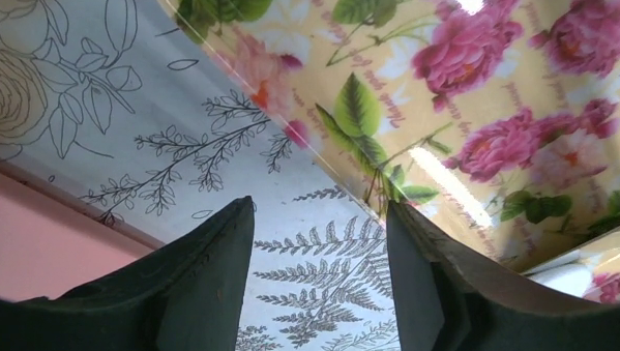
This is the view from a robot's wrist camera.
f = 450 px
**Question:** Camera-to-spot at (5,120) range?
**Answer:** About 13.6 centimeters.

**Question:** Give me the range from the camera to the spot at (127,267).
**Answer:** About 8.9 centimeters.

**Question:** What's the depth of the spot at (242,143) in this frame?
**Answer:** About 15.5 centimeters.

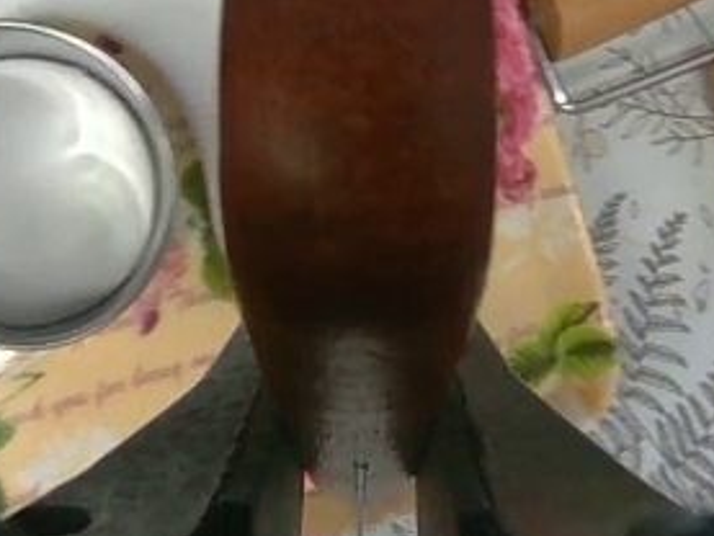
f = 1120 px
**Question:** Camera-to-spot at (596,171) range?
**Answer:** About 31.3 centimeters.

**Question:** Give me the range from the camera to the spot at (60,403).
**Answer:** About 27.5 centimeters.

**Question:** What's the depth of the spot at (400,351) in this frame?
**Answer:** About 7.2 centimeters.

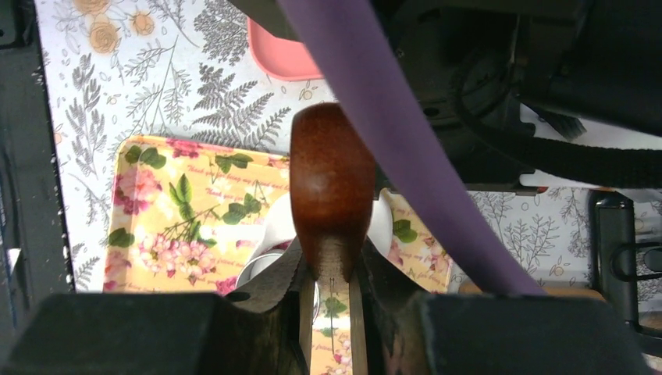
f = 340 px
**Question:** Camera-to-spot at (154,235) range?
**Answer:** About 30.6 centimeters.

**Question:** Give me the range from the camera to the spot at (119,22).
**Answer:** About 29.8 centimeters.

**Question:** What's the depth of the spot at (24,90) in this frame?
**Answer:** About 31.0 centimeters.

